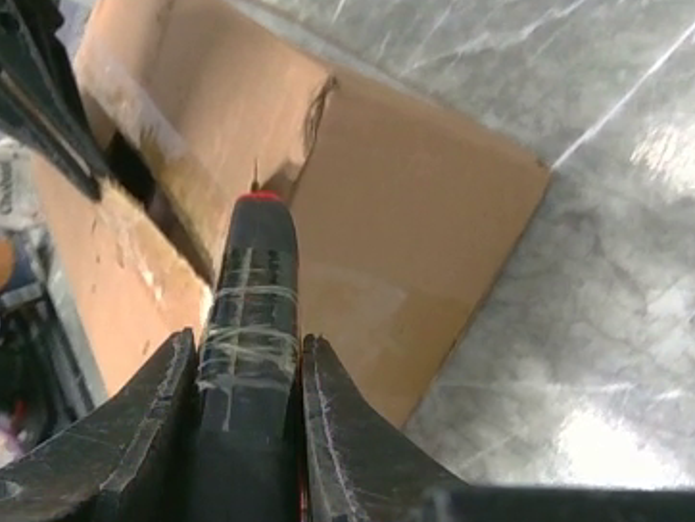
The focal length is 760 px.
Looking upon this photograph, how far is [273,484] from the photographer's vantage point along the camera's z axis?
0.113 meters

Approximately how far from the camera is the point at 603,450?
0.830ft

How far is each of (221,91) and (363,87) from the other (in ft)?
0.238

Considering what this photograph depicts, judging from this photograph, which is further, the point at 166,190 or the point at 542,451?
the point at 166,190

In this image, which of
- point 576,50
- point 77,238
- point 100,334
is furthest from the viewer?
point 77,238

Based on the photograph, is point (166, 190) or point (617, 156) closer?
point (617, 156)

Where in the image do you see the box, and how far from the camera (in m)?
(417, 215), 0.258 m

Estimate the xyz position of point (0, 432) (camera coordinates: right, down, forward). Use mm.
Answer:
(-334, 166, 697)

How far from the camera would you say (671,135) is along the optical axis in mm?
257

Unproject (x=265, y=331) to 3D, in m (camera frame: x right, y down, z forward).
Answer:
(-0.014, 0.012, 0.132)

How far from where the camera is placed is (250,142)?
10.05 inches

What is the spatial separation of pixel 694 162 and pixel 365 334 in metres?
0.121

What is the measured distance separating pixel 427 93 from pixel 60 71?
0.540 ft

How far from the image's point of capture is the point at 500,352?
292mm

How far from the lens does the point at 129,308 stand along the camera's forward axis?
29.8 cm

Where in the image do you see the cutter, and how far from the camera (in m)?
(250, 294), 0.140 m

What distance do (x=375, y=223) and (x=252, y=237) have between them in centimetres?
9.8

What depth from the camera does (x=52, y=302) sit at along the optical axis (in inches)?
27.65

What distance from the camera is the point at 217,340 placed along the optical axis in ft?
0.426
